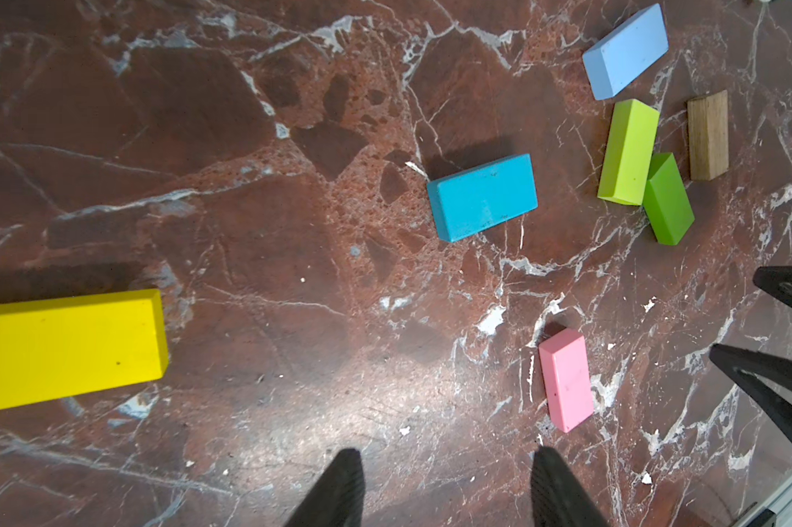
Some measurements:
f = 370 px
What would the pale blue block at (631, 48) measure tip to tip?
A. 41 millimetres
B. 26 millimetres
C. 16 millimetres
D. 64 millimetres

D. 64 millimetres

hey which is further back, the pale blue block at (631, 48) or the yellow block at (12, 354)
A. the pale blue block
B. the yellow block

A. the pale blue block

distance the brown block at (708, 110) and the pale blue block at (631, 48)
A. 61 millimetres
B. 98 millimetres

B. 98 millimetres

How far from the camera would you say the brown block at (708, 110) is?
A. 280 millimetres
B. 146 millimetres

A. 280 millimetres

